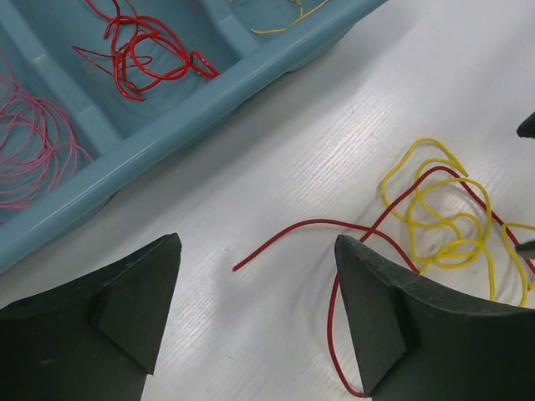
1. The blue tray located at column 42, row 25: nearer than 9.9 centimeters to the end effector's fingertips? Return a boolean.
false
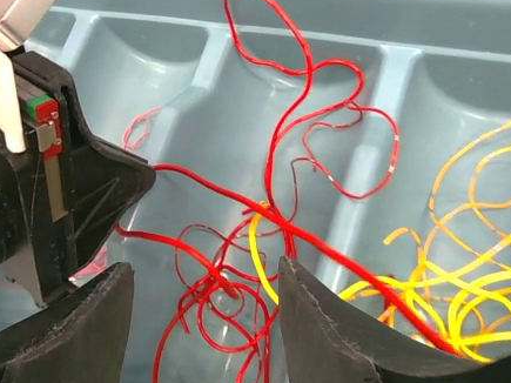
2. The blue tray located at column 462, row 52: nearer than 45 centimeters to the end effector's fingertips? Return a boolean.
true
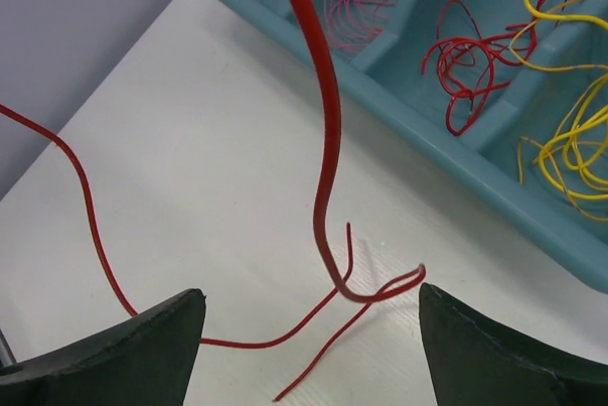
3. The blue tray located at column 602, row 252: nearer than 6 centimeters to the end effector's fingertips? Return a boolean.
false
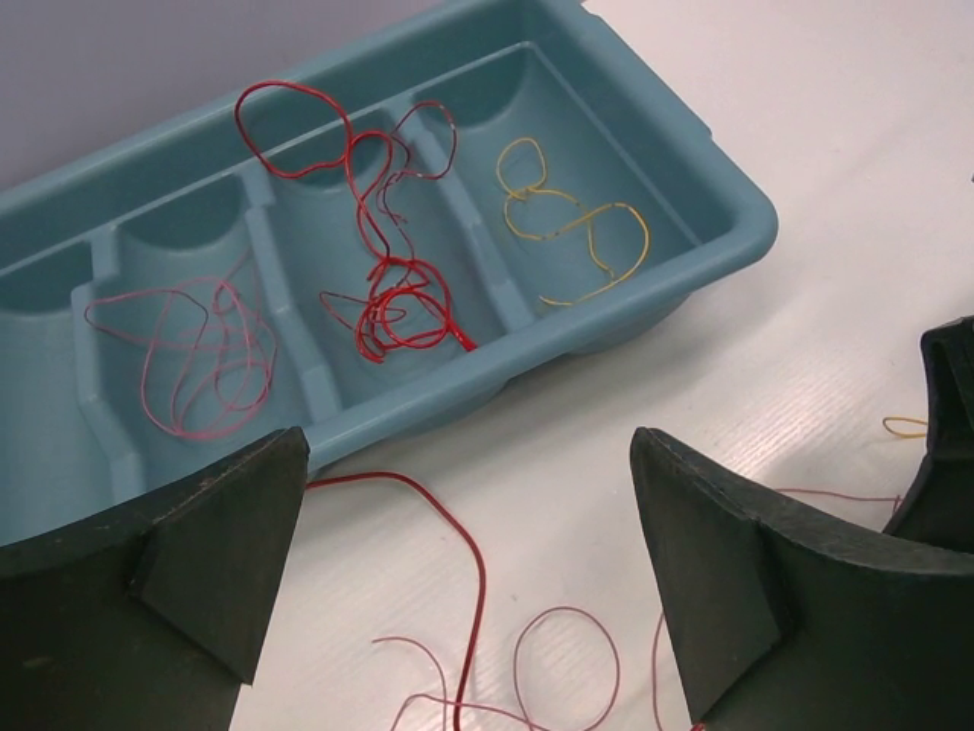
4. The blue tray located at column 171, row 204: nearer than 90 centimeters to the end effector's fingertips? Return a boolean.
true
